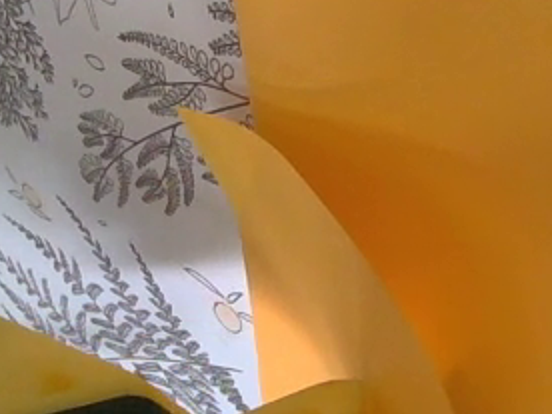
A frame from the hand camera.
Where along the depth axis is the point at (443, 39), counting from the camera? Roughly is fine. 8 centimeters
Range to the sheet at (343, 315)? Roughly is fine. 11 centimeters
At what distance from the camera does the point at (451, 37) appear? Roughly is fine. 8 centimeters
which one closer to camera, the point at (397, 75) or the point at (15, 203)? The point at (397, 75)
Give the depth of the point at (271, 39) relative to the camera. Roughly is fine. 11 centimeters
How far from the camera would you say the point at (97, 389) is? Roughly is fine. 12 centimeters
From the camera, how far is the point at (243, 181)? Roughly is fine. 13 centimeters
